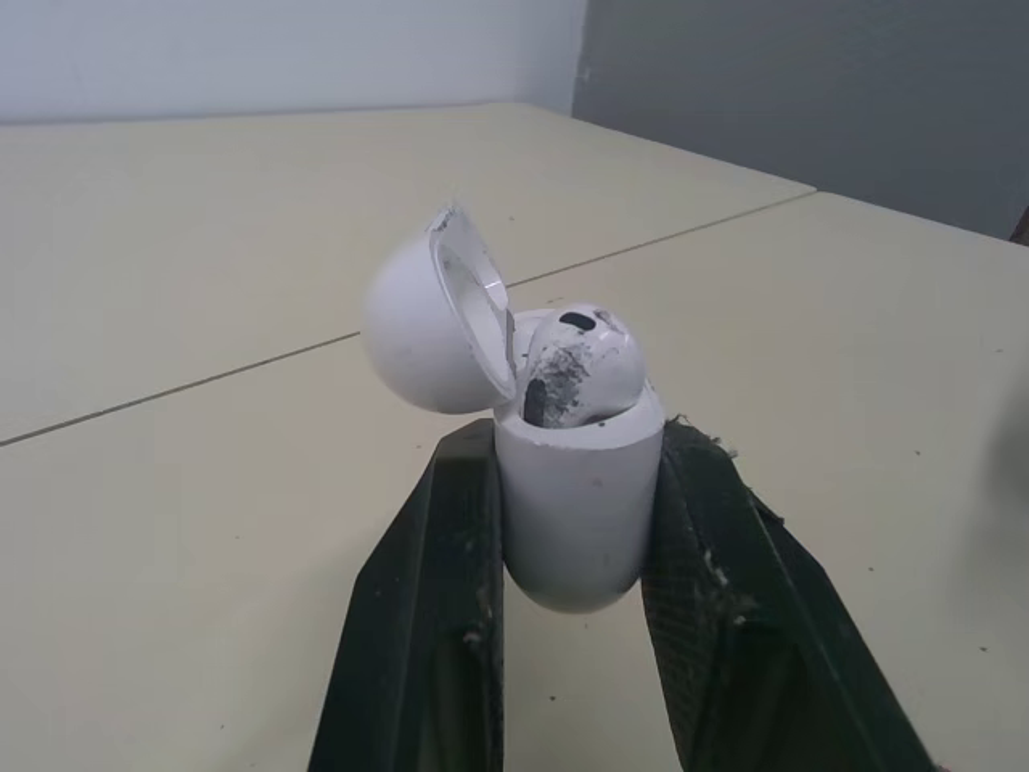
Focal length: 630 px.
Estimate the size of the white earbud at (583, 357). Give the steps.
Actual span ~ 1.5 cm
Endpoints: (583, 304), (583, 425)
Span in pixels = 425 - 304 = 121 px
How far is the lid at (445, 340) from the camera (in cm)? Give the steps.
Actual span ~ 2.0 cm
Endpoints: (401, 247), (478, 409)
Span in pixels = sqrt((478 - 401)**2 + (409 - 247)**2) = 179 px
Depth = focal length * actual span / span in pixels = 630 * 2.0 / 179 = 7.0 cm
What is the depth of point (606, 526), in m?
0.07
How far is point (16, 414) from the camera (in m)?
0.20
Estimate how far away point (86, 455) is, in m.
0.18
